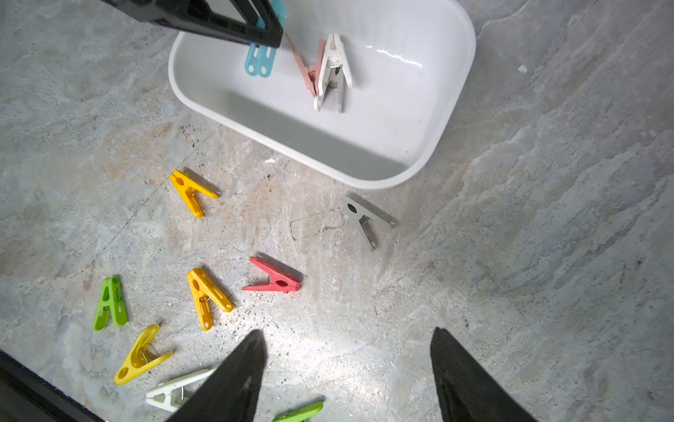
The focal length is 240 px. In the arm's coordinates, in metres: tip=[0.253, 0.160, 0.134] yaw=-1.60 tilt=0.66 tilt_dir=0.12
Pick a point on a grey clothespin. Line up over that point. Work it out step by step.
Grey clothespin: pixel (359, 213)
Where the gripper would land: (358, 295)
Error right in the image ≈ 0.001 m
Error up in the image ≈ 0.070 m
Image right, in the arm's axes = (cos(yaw), sin(yaw)) = (cos(-1.60), sin(-1.60)) = (-0.029, -1.000)
Image up, in the arm's axes = (-sin(yaw), cos(yaw)) = (1.000, -0.029)
Move = error right × image right + error up × image up = 0.001 × (-0.029, -1.000) + 0.070 × (1.000, -0.029) = (0.070, -0.003) m
Target = tip + move = (0.253, 0.160) + (0.070, -0.003) = (0.323, 0.157) m
Distance to move = √(0.070² + (-0.003)²) = 0.070 m
Lined up to begin with (within 0.02 m)? 0.070 ≥ 0.02, so no
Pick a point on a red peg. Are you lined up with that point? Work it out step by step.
Red peg: pixel (282, 283)
Where the gripper would land: (358, 295)
Error right in the image ≈ -0.072 m
Error up in the image ≈ 0.008 m
Image right, in the arm's axes = (cos(yaw), sin(yaw)) = (cos(-1.60), sin(-1.60)) = (-0.029, -1.000)
Image up, in the arm's axes = (-sin(yaw), cos(yaw)) = (1.000, -0.029)
Move = error right × image right + error up × image up = -0.072 × (-0.029, -1.000) + 0.008 × (1.000, -0.029) = (0.010, 0.072) m
Target = tip + move = (0.253, 0.160) + (0.010, 0.072) = (0.263, 0.232) m
Distance to move = √(0.010² + 0.072²) = 0.073 m
Lined up (within 0.02 m)? 0.073 ≥ 0.02, so no
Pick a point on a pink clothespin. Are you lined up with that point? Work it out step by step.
Pink clothespin: pixel (310, 72)
Where the gripper would land: (358, 295)
Error right in the image ≈ -0.050 m
Error up in the image ≈ 0.212 m
Image right, in the arm's axes = (cos(yaw), sin(yaw)) = (cos(-1.60), sin(-1.60)) = (-0.029, -1.000)
Image up, in the arm's axes = (-sin(yaw), cos(yaw)) = (1.000, -0.029)
Move = error right × image right + error up × image up = -0.050 × (-0.029, -1.000) + 0.212 × (1.000, -0.029) = (0.213, 0.044) m
Target = tip + move = (0.253, 0.160) + (0.213, 0.044) = (0.466, 0.204) m
Distance to move = √(0.213² + 0.044²) = 0.217 m
Lined up (within 0.02 m)? 0.217 ≥ 0.02, so no
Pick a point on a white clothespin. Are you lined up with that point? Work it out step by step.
White clothespin: pixel (335, 71)
Where the gripper would land: (358, 295)
Error right in the image ≈ -0.023 m
Error up in the image ≈ 0.212 m
Image right, in the arm's axes = (cos(yaw), sin(yaw)) = (cos(-1.60), sin(-1.60)) = (-0.029, -1.000)
Image up, in the arm's axes = (-sin(yaw), cos(yaw)) = (1.000, -0.029)
Move = error right × image right + error up × image up = -0.023 × (-0.029, -1.000) + 0.212 × (1.000, -0.029) = (0.213, 0.017) m
Target = tip + move = (0.253, 0.160) + (0.213, 0.017) = (0.466, 0.177) m
Distance to move = √(0.213² + 0.017²) = 0.214 m
Lined up (within 0.02 m)? 0.214 ≥ 0.02, so no
